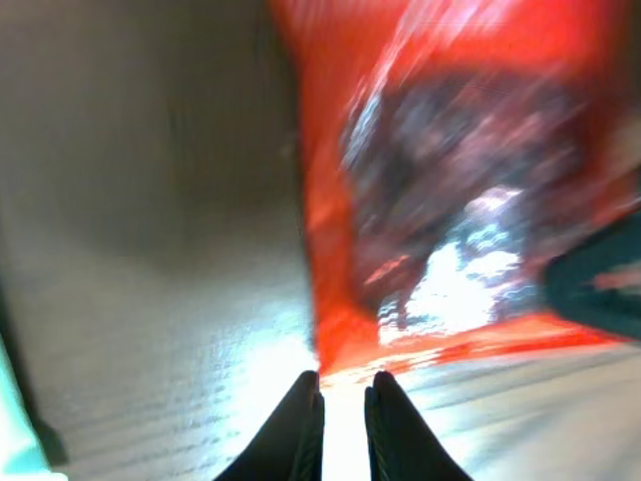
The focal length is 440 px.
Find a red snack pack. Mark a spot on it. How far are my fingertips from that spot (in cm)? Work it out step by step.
Where the fingertips would meet: at (336, 394), depth ~ 9.5 cm
Red snack pack: at (458, 88), depth ~ 15.1 cm
Ahead = object depth - fingertip depth = 15.1 - 9.5 = 5.6 cm
Right of the fingertips ~ 4.2 cm
Down from the fingertips ~ -8.7 cm
Total distance = sqrt(ahead**2 + right**2 + down**2) = sqrt(5.6**2 + 4.2**2 + (-8.7)**2) = 11.2 cm
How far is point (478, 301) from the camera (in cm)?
16.3
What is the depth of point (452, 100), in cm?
15.1
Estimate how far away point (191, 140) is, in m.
0.150
